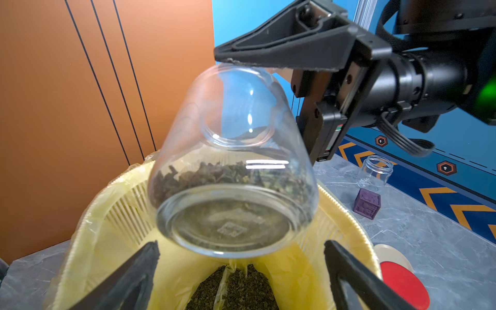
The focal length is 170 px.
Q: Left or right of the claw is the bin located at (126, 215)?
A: left
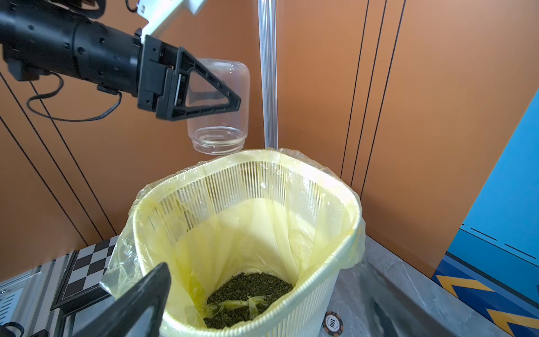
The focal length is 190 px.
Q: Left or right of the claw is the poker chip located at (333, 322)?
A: right
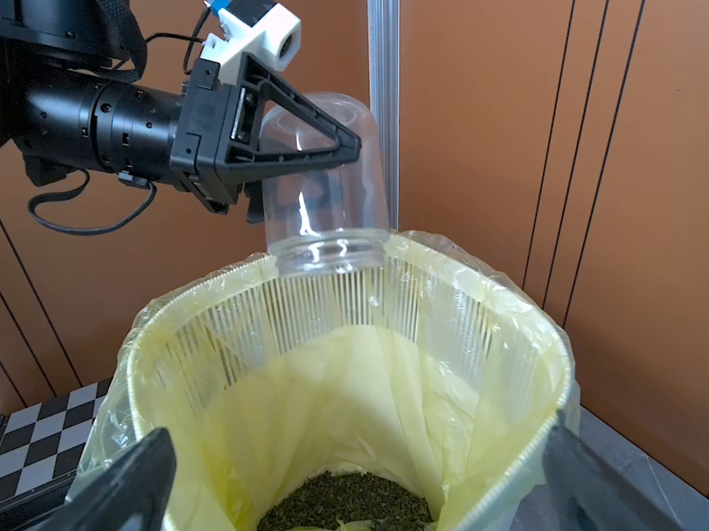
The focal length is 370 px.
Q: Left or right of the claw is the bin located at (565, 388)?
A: right
